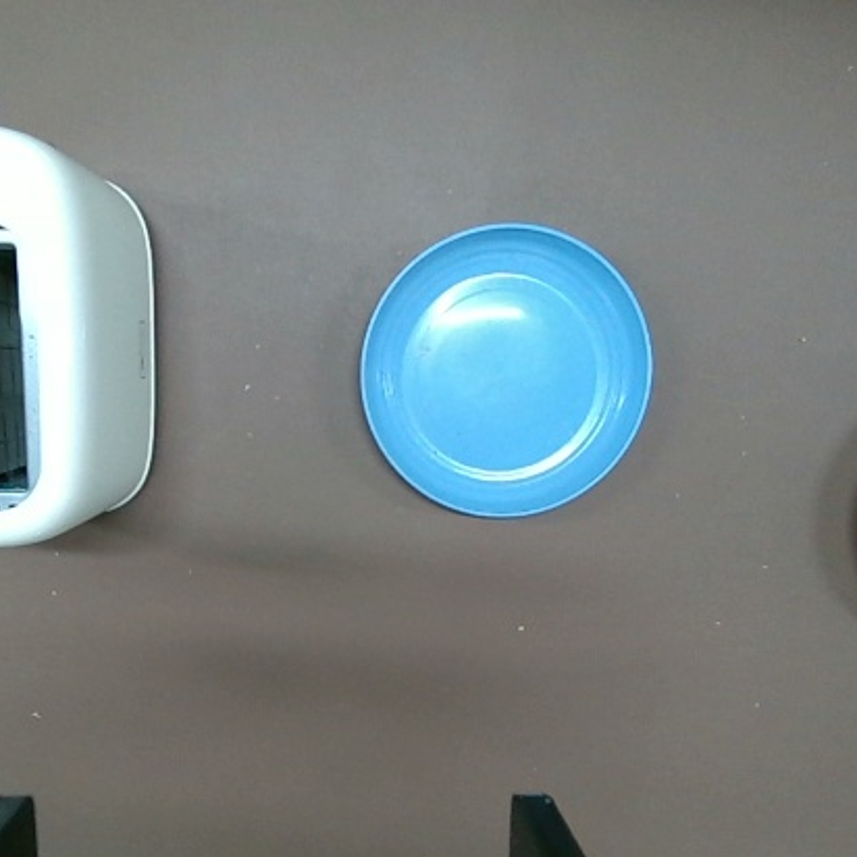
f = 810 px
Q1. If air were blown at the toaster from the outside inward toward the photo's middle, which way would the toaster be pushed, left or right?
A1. right

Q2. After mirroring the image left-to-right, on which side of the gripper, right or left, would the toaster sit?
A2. right

